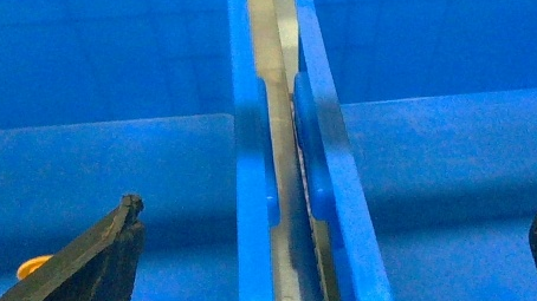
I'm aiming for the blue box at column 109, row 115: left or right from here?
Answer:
left
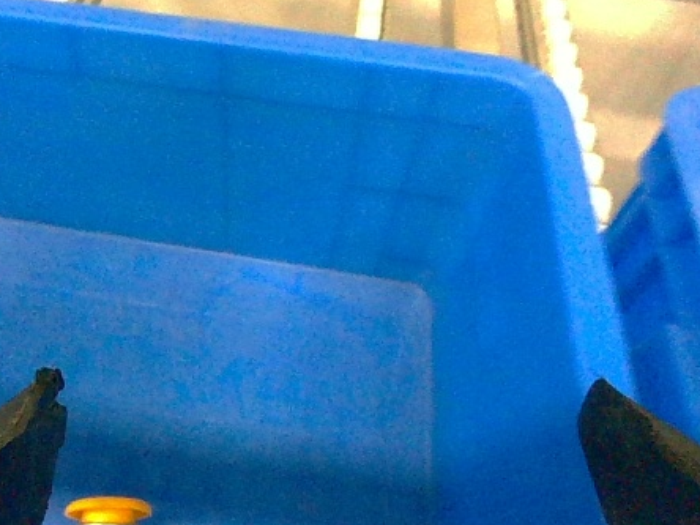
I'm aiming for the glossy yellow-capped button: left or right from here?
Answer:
left
